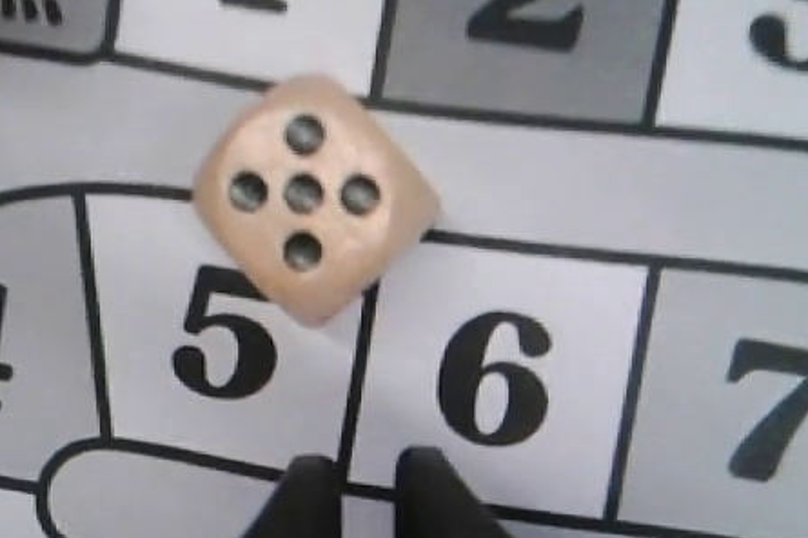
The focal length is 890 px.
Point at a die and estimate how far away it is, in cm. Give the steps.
Pixel: (315, 200)
Endpoints: (240, 120), (381, 275)
Apparent span = sqrt((381 - 240)^2 + (275 - 120)^2) = 210 px
Physical span: about 3.0 cm
Distance from the camera = focal length * physical span / apparent span = 890 * 3.0 / 210 = 12.7 cm
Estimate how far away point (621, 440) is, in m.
0.155
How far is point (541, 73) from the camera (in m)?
0.152
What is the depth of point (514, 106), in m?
0.153
